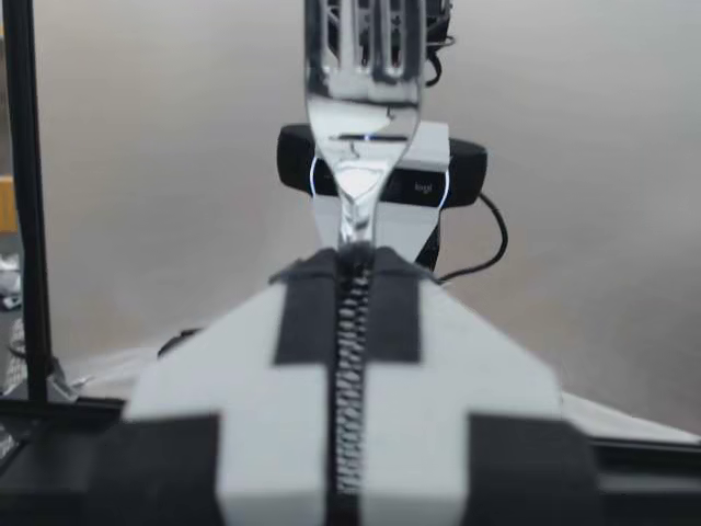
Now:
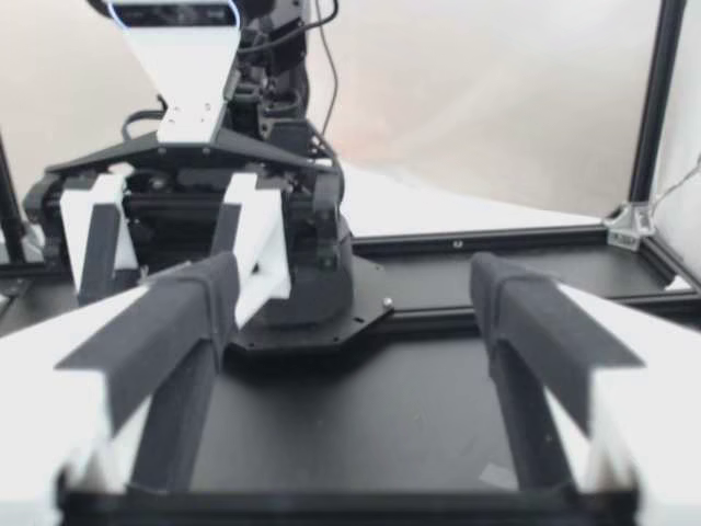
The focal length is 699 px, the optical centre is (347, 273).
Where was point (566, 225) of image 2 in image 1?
[658, 439]
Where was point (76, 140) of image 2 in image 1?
[125, 276]
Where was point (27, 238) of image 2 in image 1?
[53, 376]
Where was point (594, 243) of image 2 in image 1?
[691, 469]
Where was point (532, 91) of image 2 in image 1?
[631, 284]
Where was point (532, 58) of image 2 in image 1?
[635, 250]
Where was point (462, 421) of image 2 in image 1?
out of view
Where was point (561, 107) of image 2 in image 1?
[662, 306]
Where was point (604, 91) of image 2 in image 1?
out of view
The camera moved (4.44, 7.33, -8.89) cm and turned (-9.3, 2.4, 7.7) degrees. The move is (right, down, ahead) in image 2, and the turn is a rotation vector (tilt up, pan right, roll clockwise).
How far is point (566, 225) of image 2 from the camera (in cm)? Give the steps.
Match in image 1: (658, 439)
Lens distortion: small
With the camera's turn undone = (658, 439) rotated by (9.3, -2.4, -7.7) degrees = (629, 282)
Shift in x = 629 - 566 = 63 px
Pixels from centre = 629 - 347 = 282 px
Depth = (focal length * move right - pixels from centre * move ahead) / shift = (699 * 4.44 - 282 * (-8.89)) / 63 = (3103.56 - (-2506.98)) / 63 = 5610.54 / 63 = 89.1 cm
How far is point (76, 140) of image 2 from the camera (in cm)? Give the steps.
Match in image 1: (125, 276)
Lens distortion: small
With the camera's turn undone = (125, 276) rotated by (9.3, -2.4, -7.7) degrees = (85, 194)
Shift in y = 194 - 140 = 54 px
Pixels from centre = 194 - 273 = -79 px
Depth = (focal length * move down - pixels from centre * move ahead) / shift = (699 * 7.33 - (-79) * (-8.89)) / 54 = (5123.67 - 702.31) / 54 = 4421.36 / 54 = 81.9 cm
